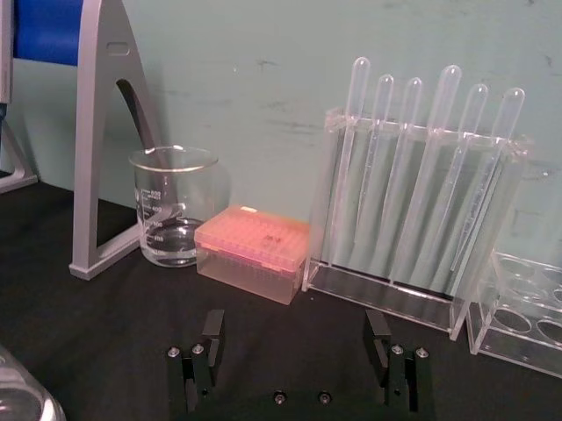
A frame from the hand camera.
depth of pixel (302,60): 34.9 cm.
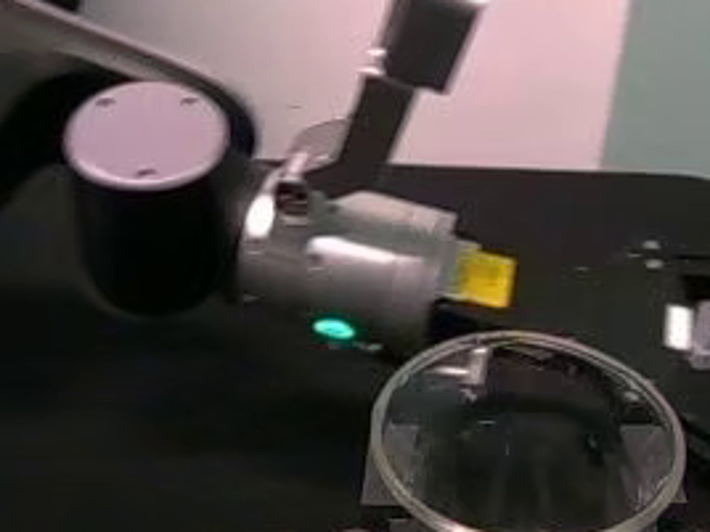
depth of pixel (237,430): 52.3 cm.
